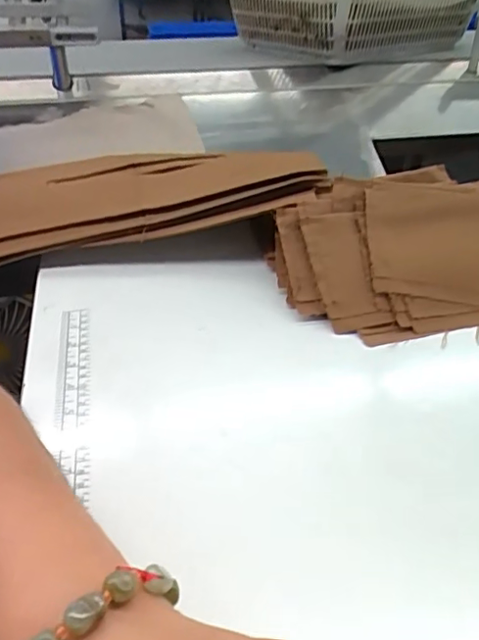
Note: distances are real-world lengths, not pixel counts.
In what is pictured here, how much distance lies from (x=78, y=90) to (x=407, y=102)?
0.543 m

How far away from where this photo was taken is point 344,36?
0.925 meters

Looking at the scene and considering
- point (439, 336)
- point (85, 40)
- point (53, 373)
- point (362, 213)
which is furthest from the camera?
point (85, 40)

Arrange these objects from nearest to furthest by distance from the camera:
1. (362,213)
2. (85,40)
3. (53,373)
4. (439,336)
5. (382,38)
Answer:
(53,373) < (439,336) < (362,213) < (85,40) < (382,38)

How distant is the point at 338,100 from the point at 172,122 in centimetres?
29.4

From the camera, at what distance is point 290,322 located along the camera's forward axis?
44.1cm

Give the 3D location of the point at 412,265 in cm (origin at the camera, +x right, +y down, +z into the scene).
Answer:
(13.9, -4.4, 44.6)

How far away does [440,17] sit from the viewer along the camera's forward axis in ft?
3.354

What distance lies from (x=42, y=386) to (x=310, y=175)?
304 mm

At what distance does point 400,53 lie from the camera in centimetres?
99.3

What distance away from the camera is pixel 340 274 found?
453mm

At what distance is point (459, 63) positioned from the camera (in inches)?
39.52

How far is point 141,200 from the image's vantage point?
1.693 feet

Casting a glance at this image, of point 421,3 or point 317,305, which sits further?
point 421,3

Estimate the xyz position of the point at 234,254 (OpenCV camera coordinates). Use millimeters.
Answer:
(-5, -62, 528)

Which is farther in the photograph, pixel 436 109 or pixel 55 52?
pixel 436 109

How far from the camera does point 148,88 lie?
88.9 cm

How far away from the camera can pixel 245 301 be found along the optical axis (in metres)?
0.460

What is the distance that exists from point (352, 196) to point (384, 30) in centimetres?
60.9

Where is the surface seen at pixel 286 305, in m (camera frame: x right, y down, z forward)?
(0.039, -0.012, 0.461)

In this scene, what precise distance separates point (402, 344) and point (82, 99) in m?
0.668

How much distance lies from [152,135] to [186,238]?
0.396 metres

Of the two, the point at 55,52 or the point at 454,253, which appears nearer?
the point at 454,253
